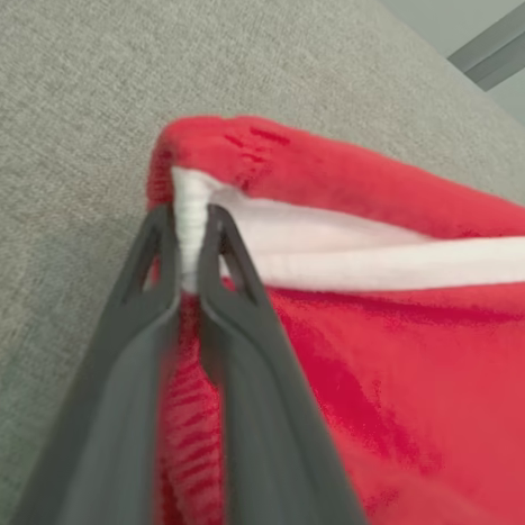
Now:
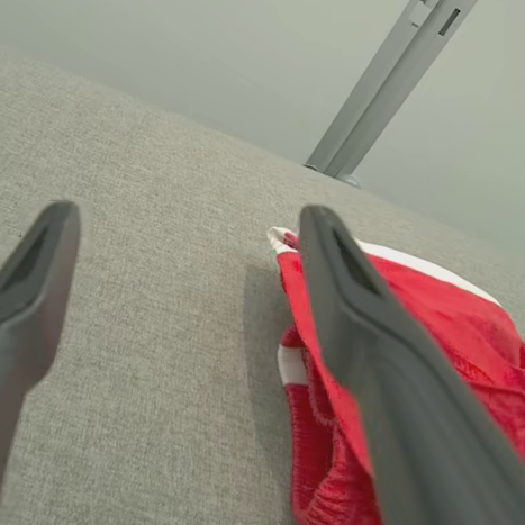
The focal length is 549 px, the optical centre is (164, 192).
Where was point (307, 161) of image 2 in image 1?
[444, 64]
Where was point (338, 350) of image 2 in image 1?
on the gripper
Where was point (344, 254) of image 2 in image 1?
on the gripper
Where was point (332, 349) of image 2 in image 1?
on the gripper
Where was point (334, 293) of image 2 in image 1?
on the gripper
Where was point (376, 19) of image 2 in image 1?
out of view
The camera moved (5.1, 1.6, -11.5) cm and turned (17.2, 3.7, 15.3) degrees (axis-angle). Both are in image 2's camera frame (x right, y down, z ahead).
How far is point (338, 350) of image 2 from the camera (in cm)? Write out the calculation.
Same point in image 1: it moves with the camera, so can't triangulate
Depth by eye ≈ 8.4 cm
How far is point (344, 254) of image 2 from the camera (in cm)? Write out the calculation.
Same point in image 1: it moves with the camera, so can't triangulate
Depth by eye ≈ 9.3 cm
